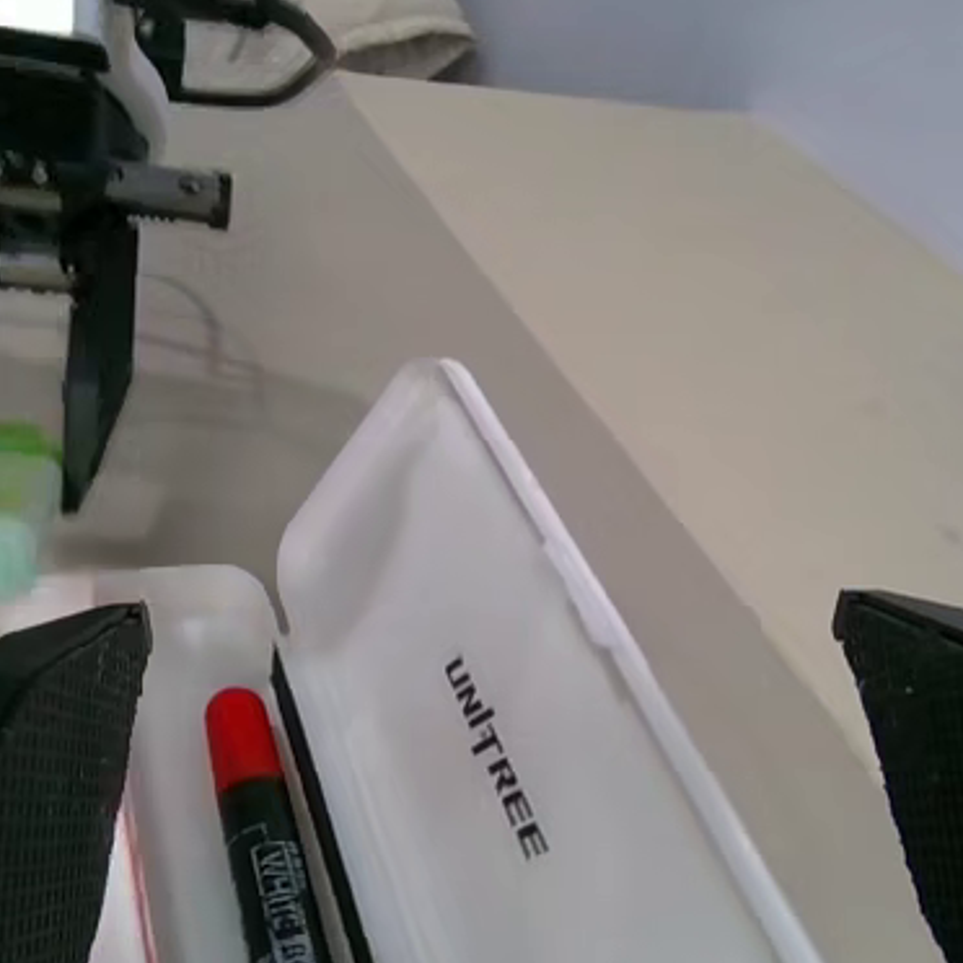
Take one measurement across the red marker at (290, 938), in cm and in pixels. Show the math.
Physical span ~ 1.6 cm
Edge pixels: (249, 947), (320, 933)
Span in pixels = sqrt((320 - 249)**2 + (947 - 933)**2) = 72 px
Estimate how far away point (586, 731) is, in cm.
20.9
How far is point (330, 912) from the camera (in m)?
0.24
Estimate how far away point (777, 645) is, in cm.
36.5
